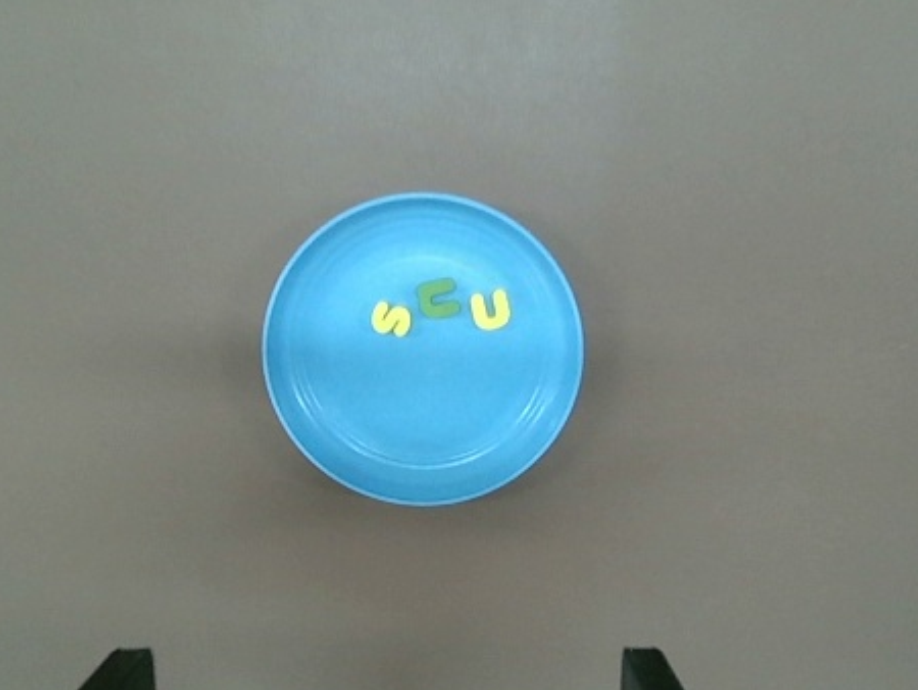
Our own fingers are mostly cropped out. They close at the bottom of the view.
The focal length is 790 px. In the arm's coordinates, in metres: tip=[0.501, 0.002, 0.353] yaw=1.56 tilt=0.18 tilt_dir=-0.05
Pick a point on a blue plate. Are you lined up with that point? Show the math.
Blue plate: pixel (423, 337)
Going straight down, the gripper lands at: (427, 318)
Gap right in the image: about -0.003 m
Gap up in the image: about -0.012 m
Image right, in the arm's axes = (cos(yaw), sin(yaw)) = (cos(1.56), sin(1.56)) = (0.011, 1.000)
Image up, in the arm's axes = (-sin(yaw), cos(yaw)) = (-1.000, 0.011)
Move = gap right * image right + gap up * image up = -0.003 * (0.011, 1.000) + (-0.012) * (-1.000, 0.011) = (0.012, -0.003) m
Target = tip + move = (0.501, 0.002) + (0.012, -0.003) = (0.513, -0.001) m
Distance to move = sqrt(0.012^2 + (-0.003)^2) = 0.012 m
Lined up (within 0.02 m)? 0.012 < 0.02, so yes
